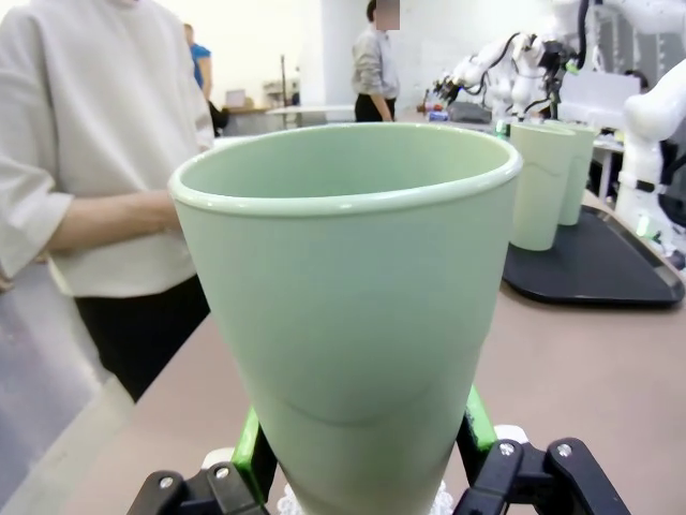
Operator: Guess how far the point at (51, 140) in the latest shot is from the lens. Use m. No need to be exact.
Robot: 0.38
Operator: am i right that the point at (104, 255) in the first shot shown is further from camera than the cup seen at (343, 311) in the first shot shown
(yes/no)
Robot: yes
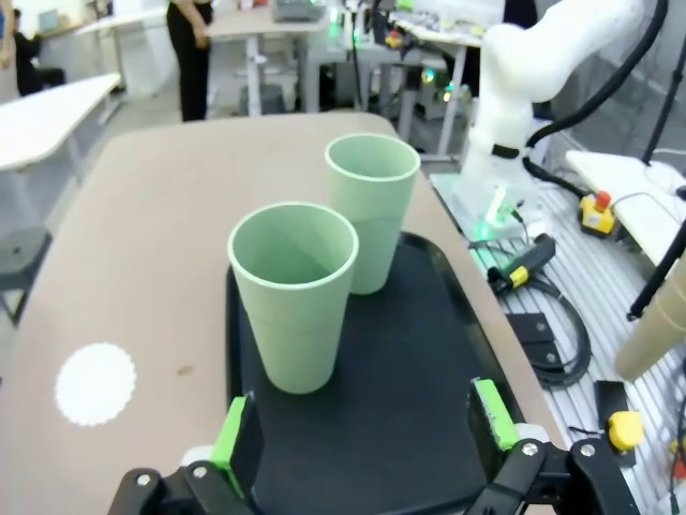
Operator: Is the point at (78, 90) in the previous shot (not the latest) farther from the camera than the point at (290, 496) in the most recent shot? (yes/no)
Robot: yes
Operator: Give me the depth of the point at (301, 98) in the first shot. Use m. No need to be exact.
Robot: 3.74
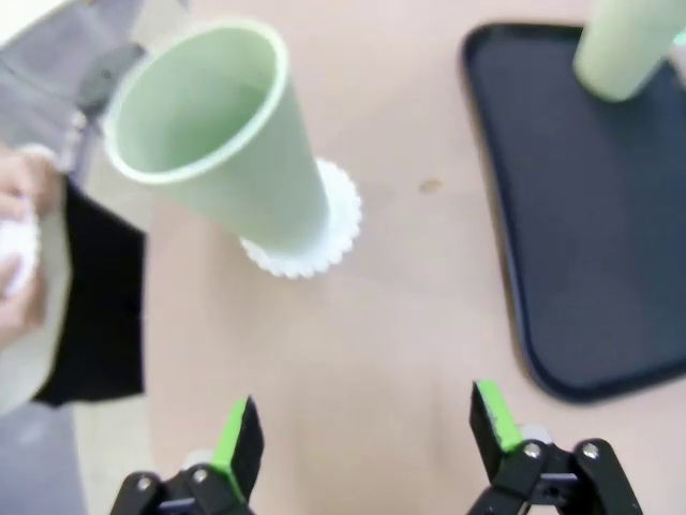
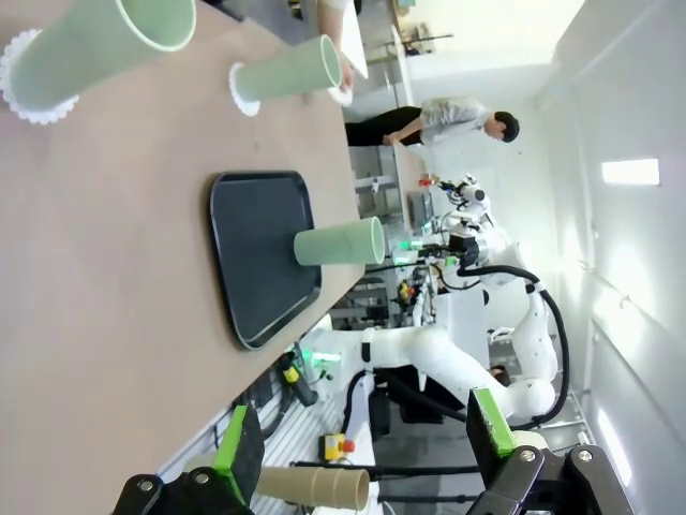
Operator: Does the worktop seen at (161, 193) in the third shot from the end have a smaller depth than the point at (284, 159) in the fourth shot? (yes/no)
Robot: yes
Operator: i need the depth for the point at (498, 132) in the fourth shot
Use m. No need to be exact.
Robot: 2.40
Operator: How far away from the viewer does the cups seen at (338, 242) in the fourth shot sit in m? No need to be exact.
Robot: 0.70
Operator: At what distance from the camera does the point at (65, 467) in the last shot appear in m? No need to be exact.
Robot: 0.25
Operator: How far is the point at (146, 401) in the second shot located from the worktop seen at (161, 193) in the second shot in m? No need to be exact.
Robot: 0.35
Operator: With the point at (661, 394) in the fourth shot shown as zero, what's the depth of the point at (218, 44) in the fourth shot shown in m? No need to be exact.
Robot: -1.63
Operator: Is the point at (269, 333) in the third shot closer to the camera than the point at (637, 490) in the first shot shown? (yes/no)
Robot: no
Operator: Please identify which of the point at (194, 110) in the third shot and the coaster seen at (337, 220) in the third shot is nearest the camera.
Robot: point at (194, 110) in the third shot
